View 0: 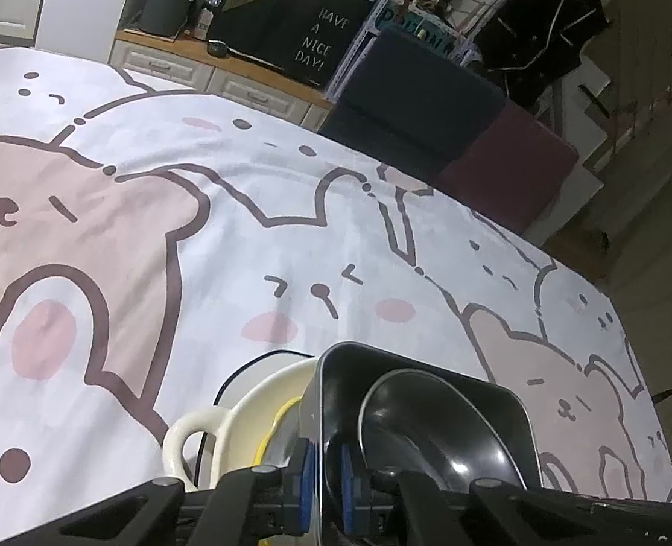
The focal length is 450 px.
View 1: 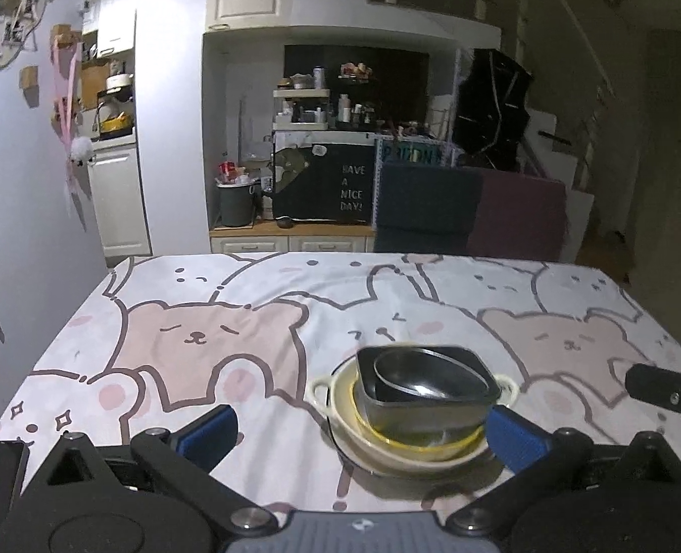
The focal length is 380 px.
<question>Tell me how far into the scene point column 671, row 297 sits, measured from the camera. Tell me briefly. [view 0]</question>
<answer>Around 2.377 m.</answer>
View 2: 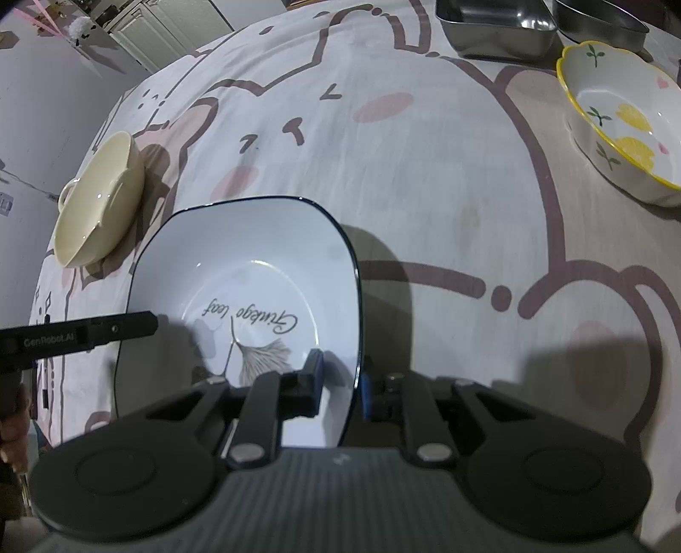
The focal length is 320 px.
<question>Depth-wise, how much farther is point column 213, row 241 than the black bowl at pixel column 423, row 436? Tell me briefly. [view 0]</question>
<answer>Point column 213, row 241 sits 0.184 m further back.</answer>
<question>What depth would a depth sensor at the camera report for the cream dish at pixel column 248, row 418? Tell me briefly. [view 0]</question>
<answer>0.224 m from the camera.</answer>
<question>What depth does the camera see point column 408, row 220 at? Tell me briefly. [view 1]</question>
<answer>It's about 1.454 m away.</answer>
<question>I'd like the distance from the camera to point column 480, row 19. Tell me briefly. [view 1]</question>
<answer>It's about 1.770 m away.</answer>
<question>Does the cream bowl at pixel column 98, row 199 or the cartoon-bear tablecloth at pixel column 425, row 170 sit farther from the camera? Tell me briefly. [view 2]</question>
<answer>Looks like the cream bowl.</answer>
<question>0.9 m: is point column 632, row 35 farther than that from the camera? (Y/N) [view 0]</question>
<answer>Y</answer>
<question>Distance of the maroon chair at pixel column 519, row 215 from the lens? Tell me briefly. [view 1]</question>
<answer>2.135 m or so.</answer>
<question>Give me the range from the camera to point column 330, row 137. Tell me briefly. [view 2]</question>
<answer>Maybe 0.235 m.</answer>
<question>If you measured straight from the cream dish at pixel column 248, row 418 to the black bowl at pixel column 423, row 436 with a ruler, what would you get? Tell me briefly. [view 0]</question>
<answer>roughly 0.091 m</answer>
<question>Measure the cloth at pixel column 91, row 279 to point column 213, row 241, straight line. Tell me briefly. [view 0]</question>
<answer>Estimated: 0.116 m.</answer>
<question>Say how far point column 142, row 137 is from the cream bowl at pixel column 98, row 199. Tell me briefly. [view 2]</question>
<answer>Around 0.114 m.</answer>
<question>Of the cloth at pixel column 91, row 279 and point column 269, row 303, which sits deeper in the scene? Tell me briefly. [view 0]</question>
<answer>That would be point column 269, row 303.</answer>
